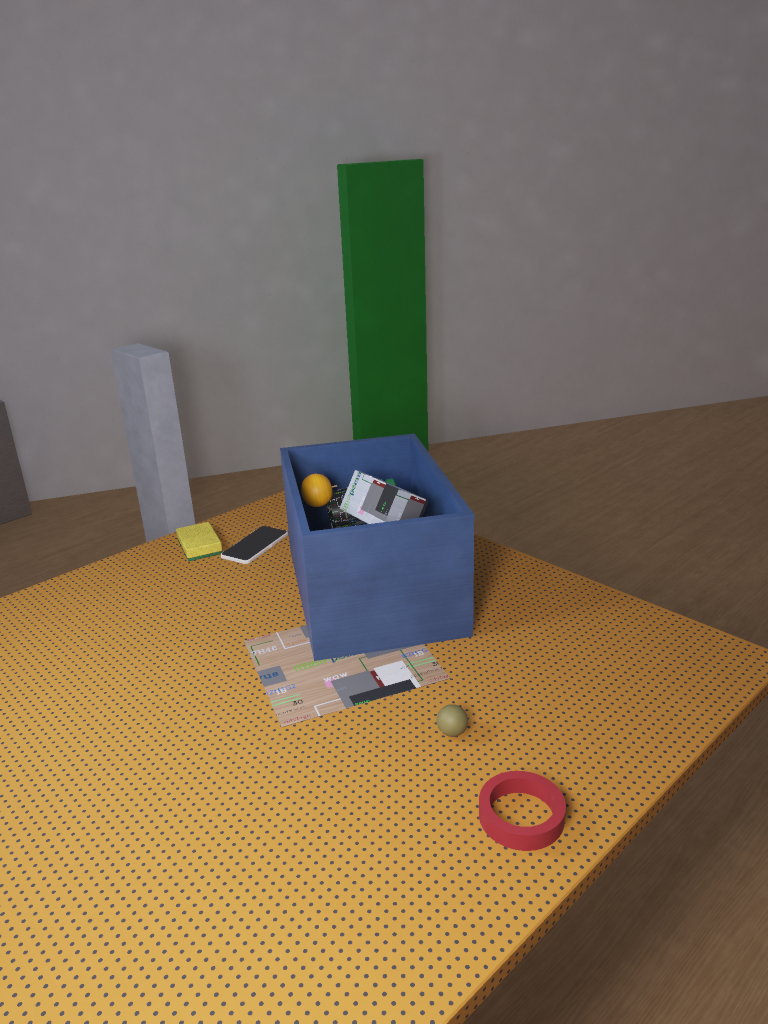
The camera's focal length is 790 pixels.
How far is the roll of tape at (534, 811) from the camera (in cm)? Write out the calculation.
Actual size ≈ 9.9 cm
Edge pixels: (479, 811), (565, 811)
Size in the image = 565 − 479 = 86 px
Distance from the camera = focal length × actual size ÷ size in the image = 790 × 9.9 ÷ 86 = 90.9 cm
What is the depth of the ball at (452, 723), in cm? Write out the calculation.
Actual size ≈ 4.1 cm
Edge pixels: (452, 704), (452, 736)
Size in the image = 736 − 704 = 32 px
Distance from the camera = focal length × actual size ÷ size in the image = 790 × 4.1 ÷ 32 = 101.2 cm
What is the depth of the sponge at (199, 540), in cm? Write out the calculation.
Actual size ≈ 7.6 cm
Edge pixels: (180, 545), (218, 537)
Size in the image = √((218 − 180)² + (545 − 537)²) = 39 px
Distance from the camera = focal length × actual size ÷ size in the image = 790 × 7.6 ÷ 39 = 153.9 cm
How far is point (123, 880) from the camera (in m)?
0.888
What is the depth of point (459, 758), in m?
1.041
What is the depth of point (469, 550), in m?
1.223
